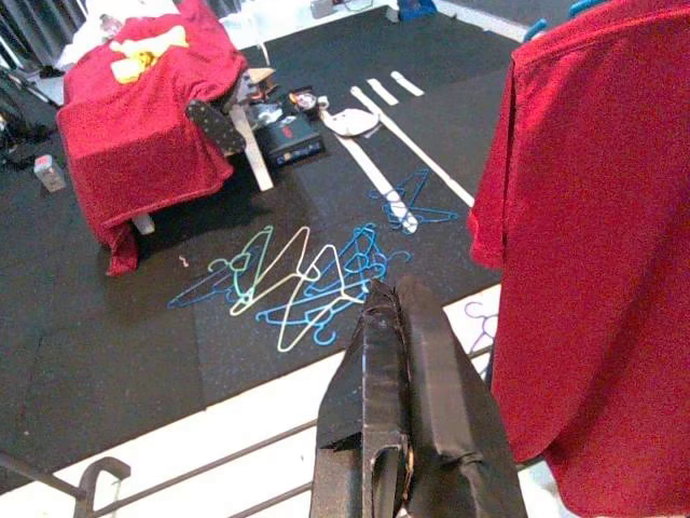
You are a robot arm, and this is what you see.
For the spot at pixel x=51, y=386 and the spot at pixel x=167, y=444, whose distance to the camera is larger?
the spot at pixel x=51, y=386
Estimate the camera's range to the spot at pixel x=446, y=175. Use meters.
I'd say 1.445 m.
How far from the camera would you say the spot at pixel x=654, y=239 is, in meters?
About 0.388 m.
What's the distance to the spot at pixel x=142, y=98 from the camera position, in meters?
The depth is 1.214 m.
Tell me how far into the scene the spot at pixel x=98, y=176 sits, measured from the camera. Use meters.
1.184 m or so.
